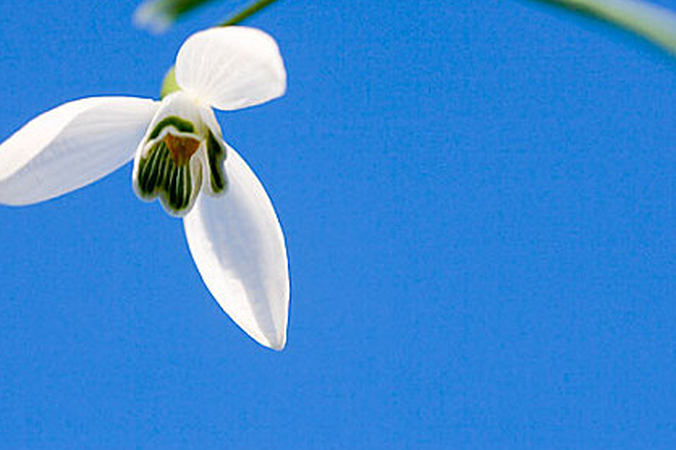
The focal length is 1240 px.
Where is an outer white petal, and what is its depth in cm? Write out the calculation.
Pixel: (243, 254)
Opposite edges: (227, 146), (269, 347)
Span in pixels = sqrt((269 - 227)^2 + (347 - 146)^2) = 205 px
Real span ≈ 1.8 cm
Depth = focal length * real span / span in pixels = 1240 * 1.8 / 205 = 10.9 cm
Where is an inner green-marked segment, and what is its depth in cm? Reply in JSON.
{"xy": [165, 180], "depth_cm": 10.7}
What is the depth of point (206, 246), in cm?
11.2
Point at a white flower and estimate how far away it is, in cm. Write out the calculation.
Pixel: (175, 169)
Opposite edges: (65, 104), (285, 250)
Span in pixels = sqrt((285 - 65)^2 + (250 - 104)^2) = 264 px
Real span ≈ 2.2 cm
Depth = focal length * real span / span in pixels = 1240 * 2.2 / 264 = 10.3 cm
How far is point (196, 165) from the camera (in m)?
0.107
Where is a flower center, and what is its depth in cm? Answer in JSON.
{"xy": [180, 156], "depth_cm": 10.6}
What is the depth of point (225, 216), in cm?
11.2
